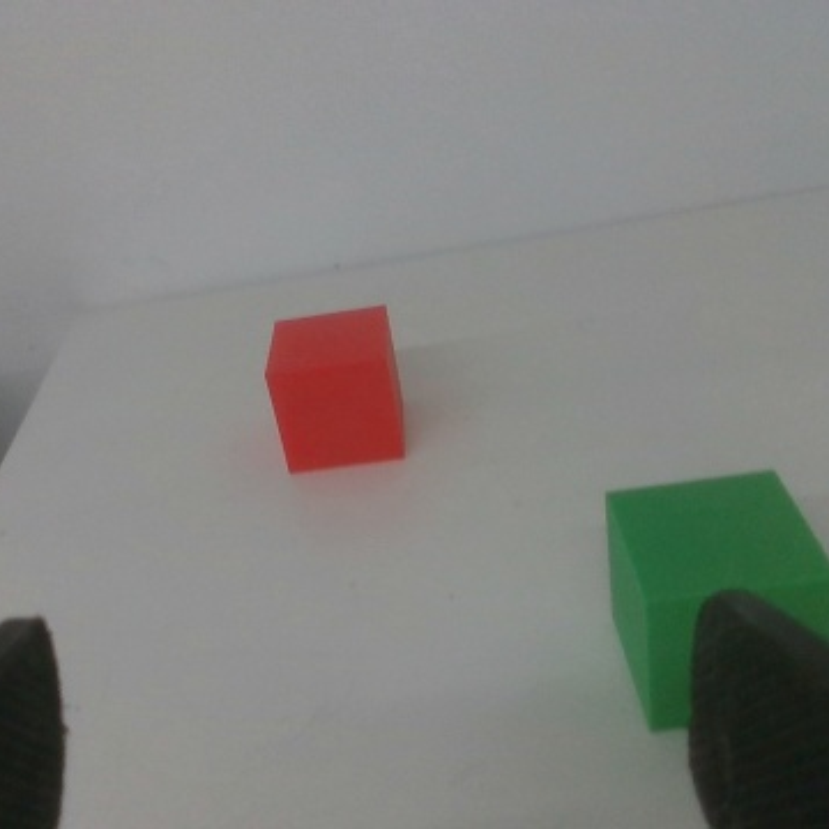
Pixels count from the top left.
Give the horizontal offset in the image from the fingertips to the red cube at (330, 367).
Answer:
Left 1.2 cm.
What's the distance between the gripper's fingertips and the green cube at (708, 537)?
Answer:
19.4 cm.
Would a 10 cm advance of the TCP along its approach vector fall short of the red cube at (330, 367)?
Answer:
Yes.
